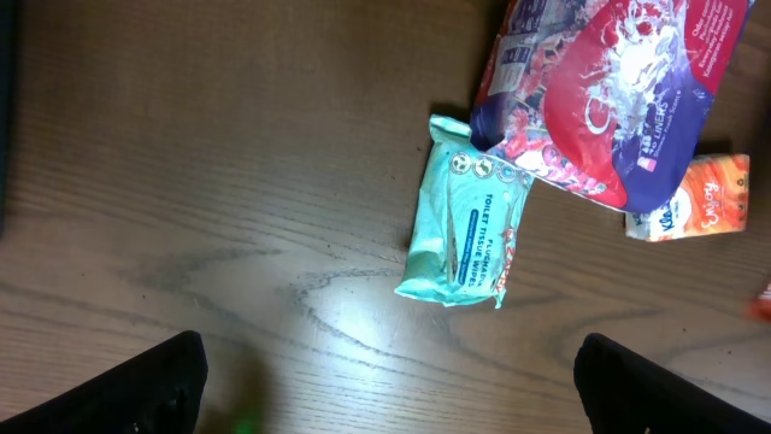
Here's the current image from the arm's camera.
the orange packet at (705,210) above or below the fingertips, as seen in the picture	above
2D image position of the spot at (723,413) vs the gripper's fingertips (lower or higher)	lower
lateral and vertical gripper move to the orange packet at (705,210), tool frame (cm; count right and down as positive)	(+21, +4)
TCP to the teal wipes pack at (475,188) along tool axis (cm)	16
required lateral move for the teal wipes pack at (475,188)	right
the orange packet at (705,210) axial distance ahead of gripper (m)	0.17
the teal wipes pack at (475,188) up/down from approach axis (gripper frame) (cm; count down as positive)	+2
